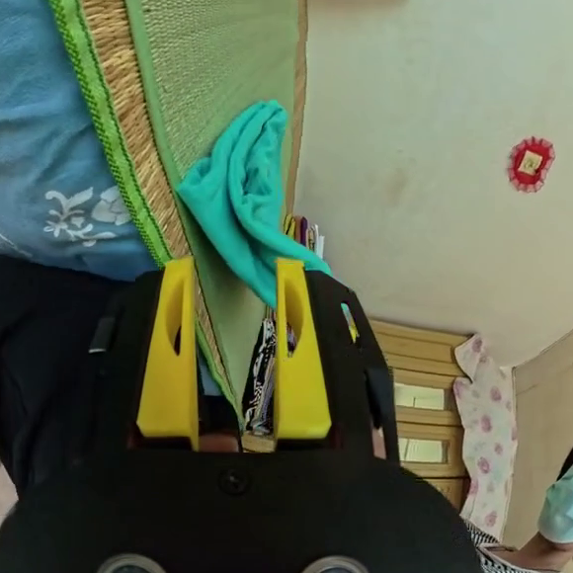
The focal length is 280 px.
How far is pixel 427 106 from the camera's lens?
36.11 inches

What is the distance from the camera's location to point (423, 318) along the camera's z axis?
217.7 cm

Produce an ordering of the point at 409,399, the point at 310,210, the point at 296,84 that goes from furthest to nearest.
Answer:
1. the point at 409,399
2. the point at 310,210
3. the point at 296,84

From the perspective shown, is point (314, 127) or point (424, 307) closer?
point (314, 127)

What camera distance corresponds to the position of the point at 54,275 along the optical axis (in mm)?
195

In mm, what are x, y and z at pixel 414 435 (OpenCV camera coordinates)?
(985, 1089, 1818)

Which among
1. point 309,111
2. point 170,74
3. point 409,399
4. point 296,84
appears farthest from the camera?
point 409,399

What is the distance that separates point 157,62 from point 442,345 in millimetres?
2558

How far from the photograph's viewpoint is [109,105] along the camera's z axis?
99mm

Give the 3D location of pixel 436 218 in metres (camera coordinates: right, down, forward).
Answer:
(0.816, -0.344, 1.372)

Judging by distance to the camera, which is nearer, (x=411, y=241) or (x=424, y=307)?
(x=411, y=241)

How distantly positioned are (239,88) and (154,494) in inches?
15.30

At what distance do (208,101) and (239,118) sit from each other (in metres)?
0.07

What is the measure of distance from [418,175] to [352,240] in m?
0.56

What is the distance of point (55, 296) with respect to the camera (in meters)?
0.18

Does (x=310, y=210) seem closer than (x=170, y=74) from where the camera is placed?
No

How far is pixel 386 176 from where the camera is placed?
48.89 inches

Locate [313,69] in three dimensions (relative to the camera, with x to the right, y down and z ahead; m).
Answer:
(0.146, -0.842, 0.896)

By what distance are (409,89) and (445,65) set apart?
18.1cm

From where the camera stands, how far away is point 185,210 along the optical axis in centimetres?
21.0

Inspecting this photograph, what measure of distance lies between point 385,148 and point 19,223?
131.5 cm

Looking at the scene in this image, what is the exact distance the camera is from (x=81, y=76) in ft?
0.24

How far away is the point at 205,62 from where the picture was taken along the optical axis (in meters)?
0.19
